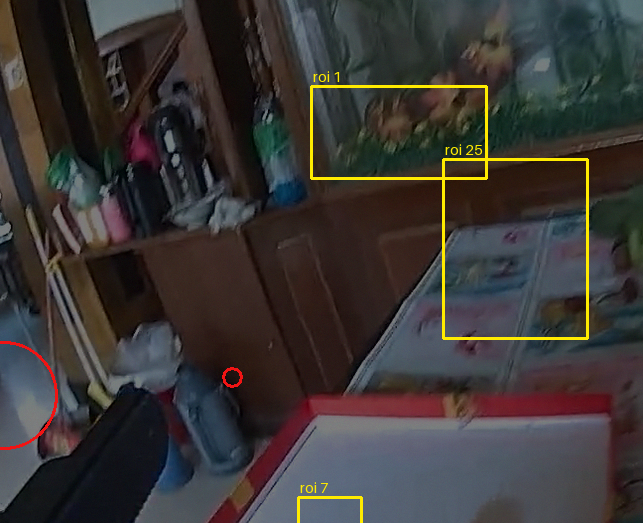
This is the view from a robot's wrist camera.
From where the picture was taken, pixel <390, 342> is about 2 feet away.
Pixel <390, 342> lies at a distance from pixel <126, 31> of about 18 feet.
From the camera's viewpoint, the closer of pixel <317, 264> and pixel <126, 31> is pixel <317, 264>.
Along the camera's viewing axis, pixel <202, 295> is 6 feet out.
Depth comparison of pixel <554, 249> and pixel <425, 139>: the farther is pixel <425, 139>.
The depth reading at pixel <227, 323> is 6 feet.
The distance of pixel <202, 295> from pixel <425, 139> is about 3 feet.
